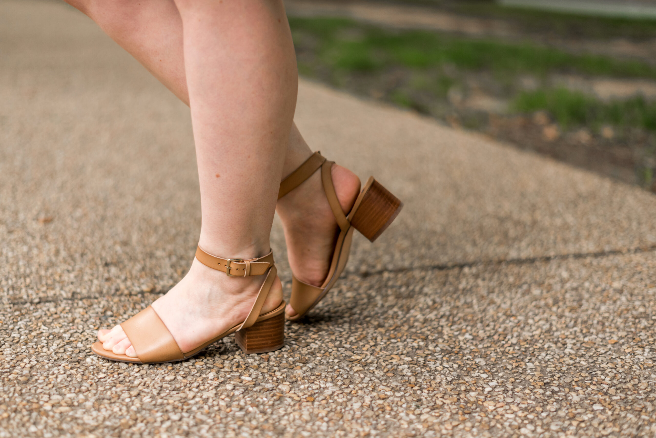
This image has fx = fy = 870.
The length of the tan leather sandal at (245,334) is what?
Answer: Approx. 23.4 centimeters
how wide the stacked wood heel at (375,210) is?
Answer: Approx. 5.6 centimeters
